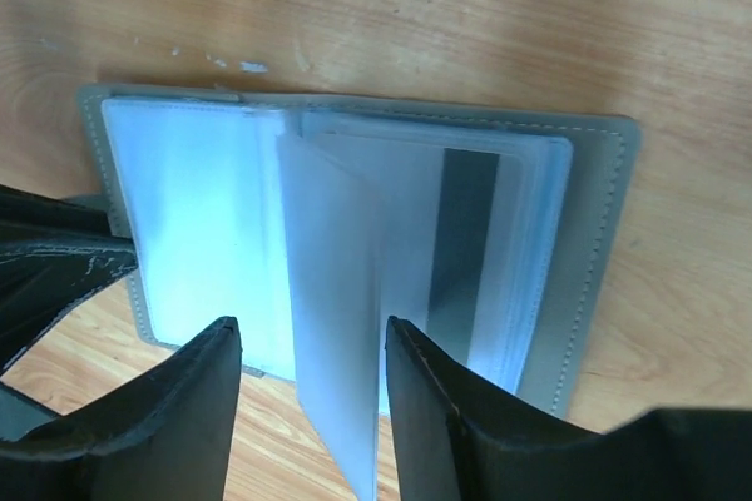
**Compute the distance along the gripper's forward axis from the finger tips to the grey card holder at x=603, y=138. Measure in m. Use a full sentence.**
Depth-wise, along the approach, the grey card holder at x=603, y=138 lies in front of the fingers by 0.021 meters.

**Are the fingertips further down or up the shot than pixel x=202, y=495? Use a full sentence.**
The fingertips are further up in the shot.

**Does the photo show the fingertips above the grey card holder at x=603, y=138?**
No.

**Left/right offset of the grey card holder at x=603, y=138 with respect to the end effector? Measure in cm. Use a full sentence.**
The left/right gap between the gripper fingers and the grey card holder at x=603, y=138 measures 7.4 centimeters right.

